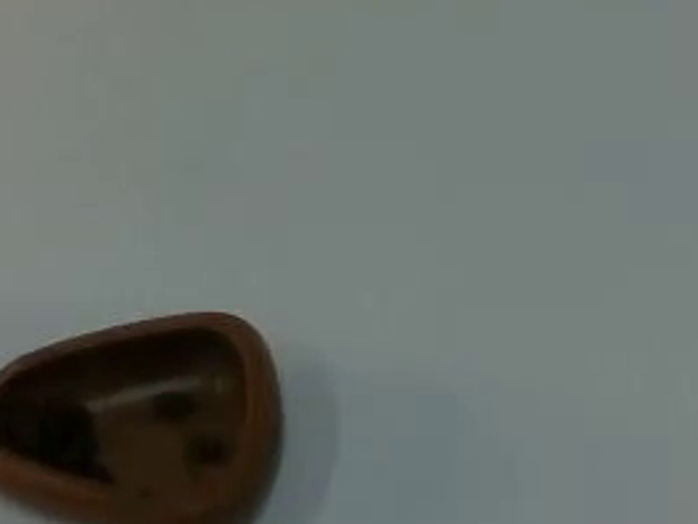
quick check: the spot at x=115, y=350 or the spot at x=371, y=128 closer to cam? spot at x=115, y=350
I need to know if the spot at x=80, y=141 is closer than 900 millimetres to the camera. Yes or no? Yes
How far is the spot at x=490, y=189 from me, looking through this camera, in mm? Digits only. 543
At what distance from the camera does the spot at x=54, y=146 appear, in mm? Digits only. 571
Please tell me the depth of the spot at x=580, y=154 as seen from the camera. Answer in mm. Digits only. 552
